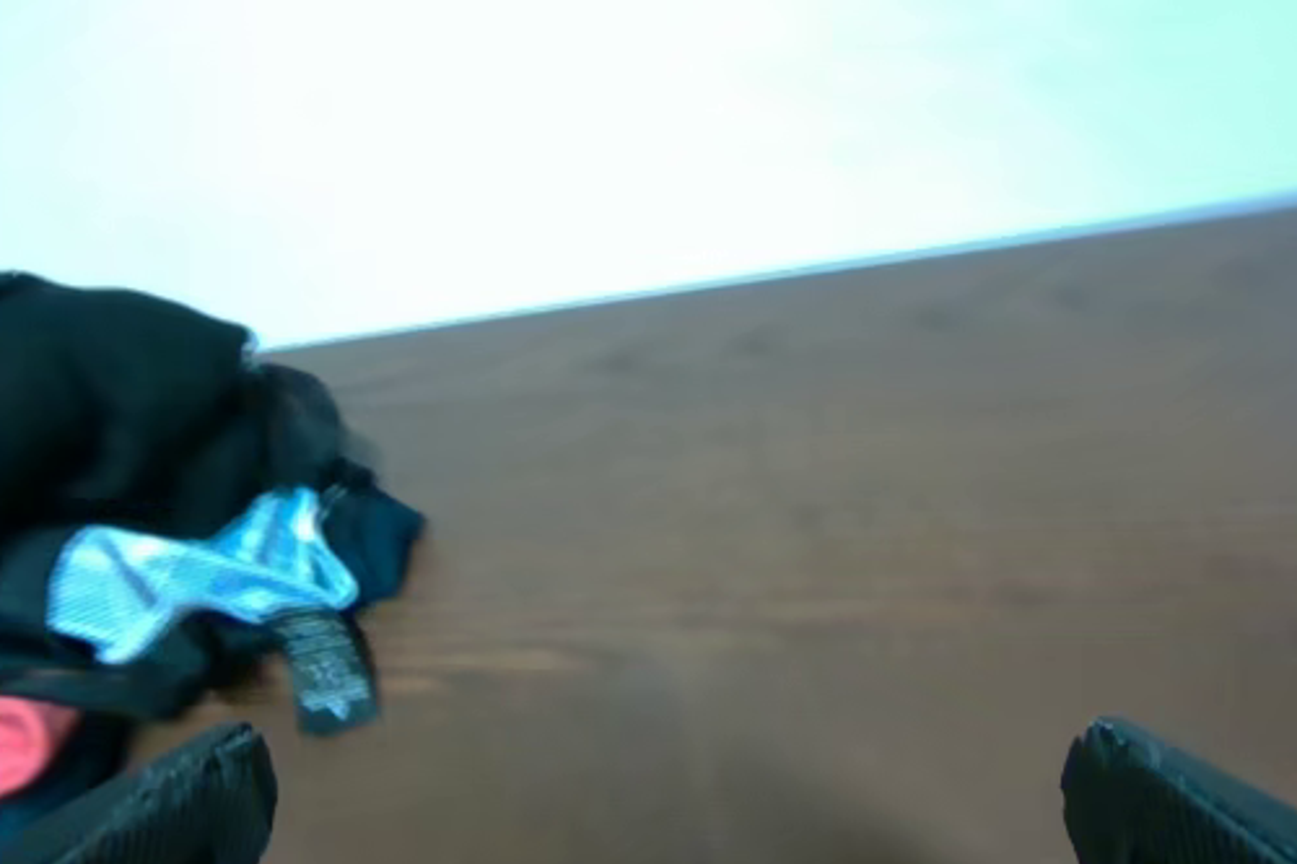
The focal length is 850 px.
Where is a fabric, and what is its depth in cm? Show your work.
Pixel: (133, 579)
Opposite edges: (51, 609), (325, 540)
Span in pixels = sqrt((325 - 51)^2 + (609 - 540)^2) = 283 px
Physical span ≈ 10.0 cm
Depth = focal length * physical span / span in pixels = 850 * 10.0 / 283 = 30.0 cm
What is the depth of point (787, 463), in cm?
42.6
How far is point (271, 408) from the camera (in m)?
0.381
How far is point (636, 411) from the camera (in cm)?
48.5
